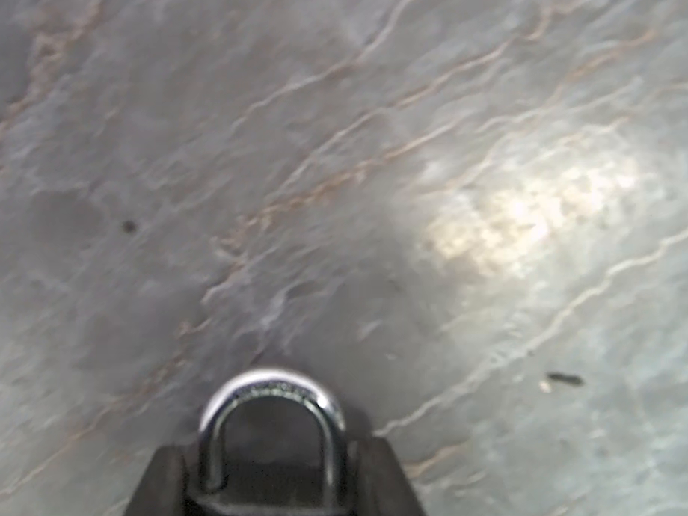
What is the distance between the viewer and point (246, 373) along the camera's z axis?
0.318 ft

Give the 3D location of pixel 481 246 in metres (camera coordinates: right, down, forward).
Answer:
(0.023, -0.003, 0.094)

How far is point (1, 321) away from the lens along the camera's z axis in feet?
0.30

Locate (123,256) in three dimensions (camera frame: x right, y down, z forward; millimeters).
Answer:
(-41, 0, 89)

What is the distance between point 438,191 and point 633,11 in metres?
0.04

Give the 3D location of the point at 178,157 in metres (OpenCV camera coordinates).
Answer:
(-0.030, -0.017, 0.085)

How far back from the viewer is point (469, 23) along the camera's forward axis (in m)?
0.08

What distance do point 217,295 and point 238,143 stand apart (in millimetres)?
27

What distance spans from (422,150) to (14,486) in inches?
4.15

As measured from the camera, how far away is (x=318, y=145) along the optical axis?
0.09 m

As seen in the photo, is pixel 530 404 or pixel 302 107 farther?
pixel 530 404

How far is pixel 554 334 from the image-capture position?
0.330 feet

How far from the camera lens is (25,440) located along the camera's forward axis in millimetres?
100

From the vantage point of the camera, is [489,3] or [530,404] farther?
[530,404]

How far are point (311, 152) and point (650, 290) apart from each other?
0.06 metres

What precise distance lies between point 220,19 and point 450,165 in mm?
45

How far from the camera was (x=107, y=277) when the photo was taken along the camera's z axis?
3.56 inches

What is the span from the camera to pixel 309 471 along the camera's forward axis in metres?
0.10

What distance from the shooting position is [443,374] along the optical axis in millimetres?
102

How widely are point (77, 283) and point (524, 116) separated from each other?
0.277 feet
